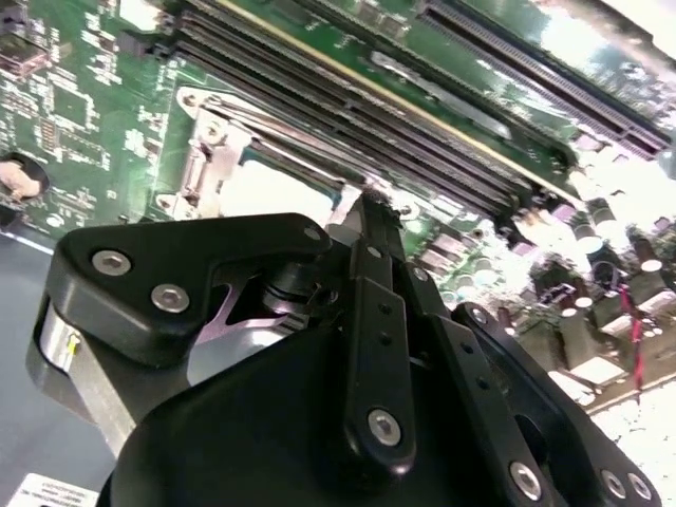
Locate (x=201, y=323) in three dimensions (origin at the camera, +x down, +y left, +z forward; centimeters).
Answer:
(1.2, 2.3, 7.2)

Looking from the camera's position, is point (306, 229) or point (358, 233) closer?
point (306, 229)

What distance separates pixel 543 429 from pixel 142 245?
3.68 inches

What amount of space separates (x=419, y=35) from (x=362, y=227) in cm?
6.3

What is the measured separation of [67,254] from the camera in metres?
0.070

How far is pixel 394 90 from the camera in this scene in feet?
0.364

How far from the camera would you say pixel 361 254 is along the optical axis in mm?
119

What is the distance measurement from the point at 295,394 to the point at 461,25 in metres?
0.107

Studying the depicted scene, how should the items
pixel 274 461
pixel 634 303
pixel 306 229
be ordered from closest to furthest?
pixel 274 461 → pixel 306 229 → pixel 634 303

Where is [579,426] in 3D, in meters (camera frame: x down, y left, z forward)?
(0.037, -0.051, 0.088)

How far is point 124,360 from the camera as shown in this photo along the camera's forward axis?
0.070m

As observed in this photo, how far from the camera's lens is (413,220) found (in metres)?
0.176

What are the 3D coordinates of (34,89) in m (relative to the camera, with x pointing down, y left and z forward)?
(-0.065, 0.120, 0.165)

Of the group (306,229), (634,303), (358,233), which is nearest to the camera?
(306,229)

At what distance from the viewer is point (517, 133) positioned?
0.430ft

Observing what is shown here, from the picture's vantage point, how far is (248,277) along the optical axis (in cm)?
9.7

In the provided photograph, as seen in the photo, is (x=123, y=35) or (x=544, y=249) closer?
(x=123, y=35)

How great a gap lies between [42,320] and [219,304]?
3.3 centimetres

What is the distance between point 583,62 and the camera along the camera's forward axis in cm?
12.4

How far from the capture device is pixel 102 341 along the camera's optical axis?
7.0 cm

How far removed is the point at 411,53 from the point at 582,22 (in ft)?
0.159

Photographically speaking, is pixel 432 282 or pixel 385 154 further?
pixel 385 154
